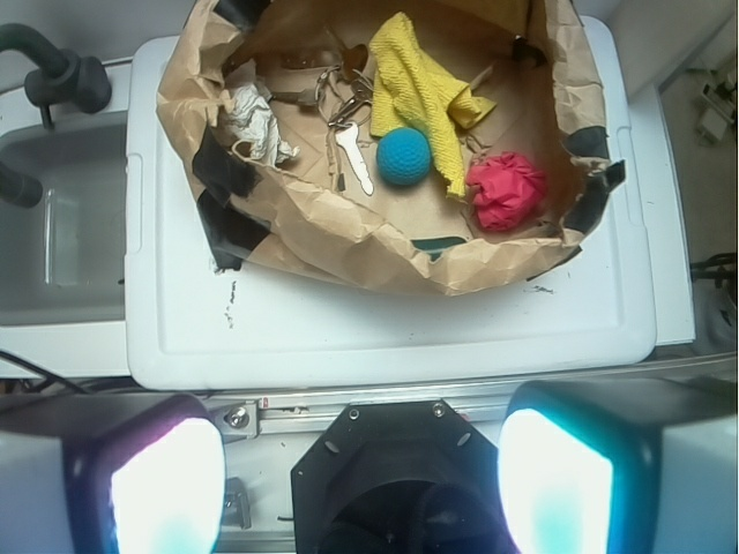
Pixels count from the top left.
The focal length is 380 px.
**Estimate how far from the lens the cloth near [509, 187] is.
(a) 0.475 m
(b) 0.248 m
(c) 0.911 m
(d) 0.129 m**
(b)

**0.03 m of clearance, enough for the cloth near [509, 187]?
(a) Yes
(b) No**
(b)

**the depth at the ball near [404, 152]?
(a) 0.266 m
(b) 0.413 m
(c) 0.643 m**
(a)

